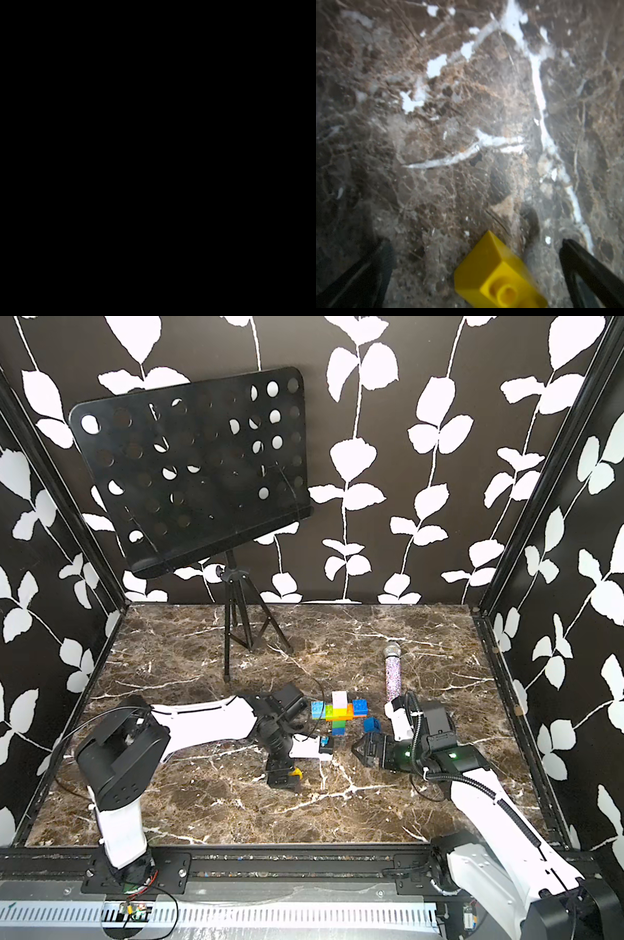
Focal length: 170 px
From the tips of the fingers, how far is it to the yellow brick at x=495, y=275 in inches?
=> I'd put it at 0.8 in.
